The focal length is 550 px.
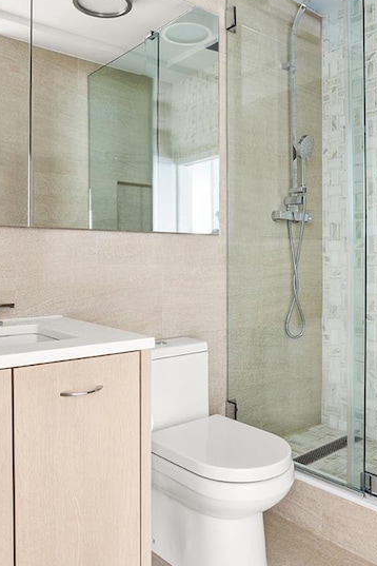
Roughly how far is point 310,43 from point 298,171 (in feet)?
1.65

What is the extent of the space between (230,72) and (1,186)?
1.23 m

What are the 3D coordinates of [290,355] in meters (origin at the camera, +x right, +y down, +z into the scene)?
(0.43, 0.30, 2.29)

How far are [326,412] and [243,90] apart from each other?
4.70 ft

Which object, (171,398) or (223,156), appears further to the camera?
(223,156)

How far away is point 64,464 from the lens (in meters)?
1.38

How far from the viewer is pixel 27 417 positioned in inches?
51.7

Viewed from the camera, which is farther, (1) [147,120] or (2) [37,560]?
(1) [147,120]

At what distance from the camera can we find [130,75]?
214 cm

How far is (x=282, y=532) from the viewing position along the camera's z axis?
209 cm

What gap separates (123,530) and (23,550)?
281 mm

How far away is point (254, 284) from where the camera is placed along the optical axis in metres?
2.41

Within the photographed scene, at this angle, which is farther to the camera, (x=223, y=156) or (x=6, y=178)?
(x=223, y=156)

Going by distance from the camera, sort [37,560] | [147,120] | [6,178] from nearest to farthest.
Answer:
[37,560], [6,178], [147,120]

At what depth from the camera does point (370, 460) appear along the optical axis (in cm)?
191

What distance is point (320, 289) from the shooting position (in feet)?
6.94

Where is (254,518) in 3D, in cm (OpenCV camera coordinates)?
(21, 73, 174)

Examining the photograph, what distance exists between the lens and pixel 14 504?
4.27 feet

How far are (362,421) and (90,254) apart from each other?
1.16 m

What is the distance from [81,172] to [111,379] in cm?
90

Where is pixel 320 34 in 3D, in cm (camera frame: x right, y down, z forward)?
(51, -97, 205)

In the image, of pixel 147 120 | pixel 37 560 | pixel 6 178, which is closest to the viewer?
pixel 37 560

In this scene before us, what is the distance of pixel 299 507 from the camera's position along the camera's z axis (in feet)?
6.94
